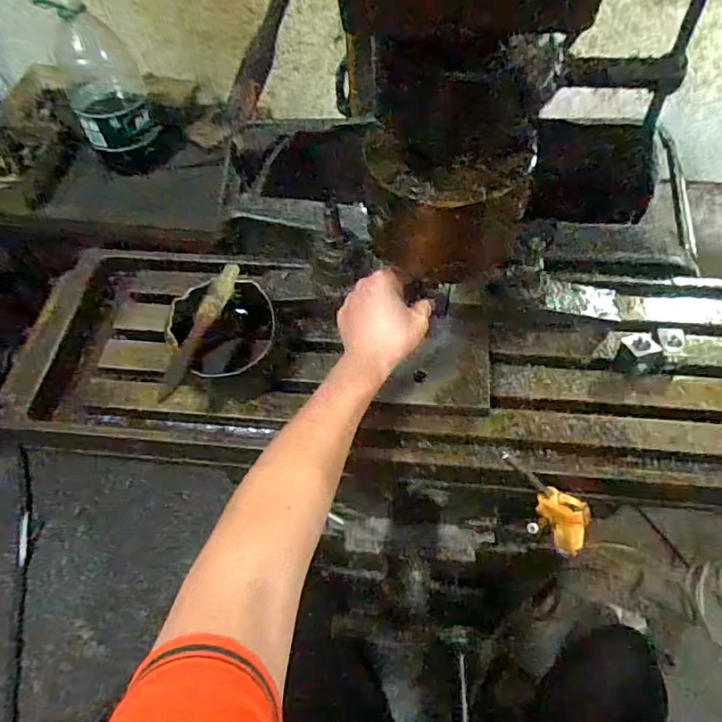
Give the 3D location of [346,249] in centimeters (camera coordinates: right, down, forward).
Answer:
(-1.3, -9.8, 49.9)

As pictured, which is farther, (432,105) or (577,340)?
(577,340)

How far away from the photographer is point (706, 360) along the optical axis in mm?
532

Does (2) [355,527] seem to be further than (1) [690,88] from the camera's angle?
No

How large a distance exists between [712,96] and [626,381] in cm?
137.6

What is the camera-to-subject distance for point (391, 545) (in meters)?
0.613

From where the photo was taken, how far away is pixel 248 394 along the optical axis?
52.7 centimetres

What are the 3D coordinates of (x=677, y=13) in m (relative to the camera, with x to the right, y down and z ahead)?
(0.747, -0.805, 1.326)

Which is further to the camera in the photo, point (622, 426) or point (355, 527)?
point (355, 527)

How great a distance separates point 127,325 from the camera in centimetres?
62.4

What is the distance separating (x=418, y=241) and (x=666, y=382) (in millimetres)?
269

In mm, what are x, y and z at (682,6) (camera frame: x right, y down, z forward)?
(754, -818, 1321)

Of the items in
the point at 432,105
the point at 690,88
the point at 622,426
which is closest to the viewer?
the point at 432,105

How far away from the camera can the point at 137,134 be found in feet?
4.603

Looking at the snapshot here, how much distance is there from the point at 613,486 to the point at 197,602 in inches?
15.39

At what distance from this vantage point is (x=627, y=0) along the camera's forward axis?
1.326 metres

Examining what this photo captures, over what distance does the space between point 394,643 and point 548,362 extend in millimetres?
359

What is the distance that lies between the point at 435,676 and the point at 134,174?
136.1 cm

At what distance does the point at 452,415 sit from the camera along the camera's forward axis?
49.0 centimetres

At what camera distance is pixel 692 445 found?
1.541ft

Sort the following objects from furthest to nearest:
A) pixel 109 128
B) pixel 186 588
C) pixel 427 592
pixel 109 128
pixel 427 592
pixel 186 588

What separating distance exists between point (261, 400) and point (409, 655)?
336 millimetres

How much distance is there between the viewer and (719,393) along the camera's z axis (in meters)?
0.499
